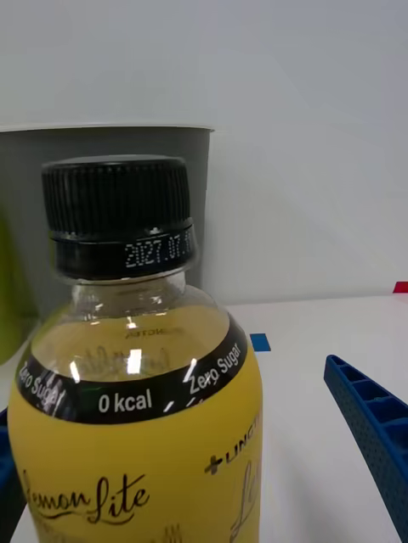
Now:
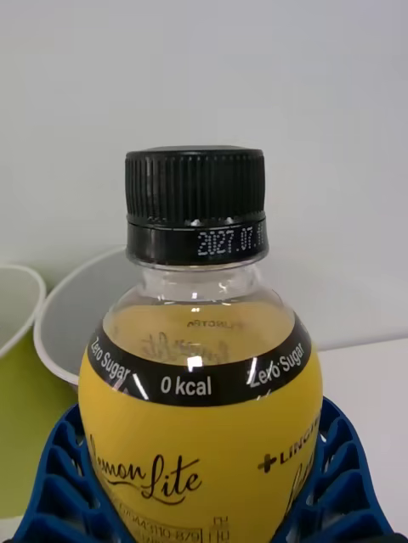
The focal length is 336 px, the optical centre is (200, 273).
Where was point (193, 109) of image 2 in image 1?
[167, 0]
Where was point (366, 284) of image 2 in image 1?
[329, 219]
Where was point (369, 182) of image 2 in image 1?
[324, 99]
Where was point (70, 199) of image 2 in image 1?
[46, 78]
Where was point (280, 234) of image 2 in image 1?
[242, 145]
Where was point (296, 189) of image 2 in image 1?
[257, 96]
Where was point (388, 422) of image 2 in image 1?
[352, 346]
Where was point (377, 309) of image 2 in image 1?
[342, 253]
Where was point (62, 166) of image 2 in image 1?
[43, 42]
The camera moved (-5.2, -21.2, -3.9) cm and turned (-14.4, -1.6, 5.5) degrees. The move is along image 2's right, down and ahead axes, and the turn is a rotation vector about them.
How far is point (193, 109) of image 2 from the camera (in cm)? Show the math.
Same point in image 1: (167, 0)
Lens distortion: too large to triangulate
Depth by eye ~ 30.8 cm
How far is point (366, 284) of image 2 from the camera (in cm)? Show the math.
Same point in image 1: (329, 219)
Lens distortion: small
Corrected for the turn = (329, 219) rotated by (14.4, 1.6, -5.5) degrees = (340, 111)
Parallax in y = 111 - 284 = -173 px
Pixels from centre = 111 - 273 = -162 px
Depth = (focal length * move down - pixels from centre * move ahead) / parallax = (336 * (-21.2) - (-162) * (-3.9)) / (-173) = (-7123.2 - 631.8) / (-173) = -7755 / (-173) = 44.8 cm
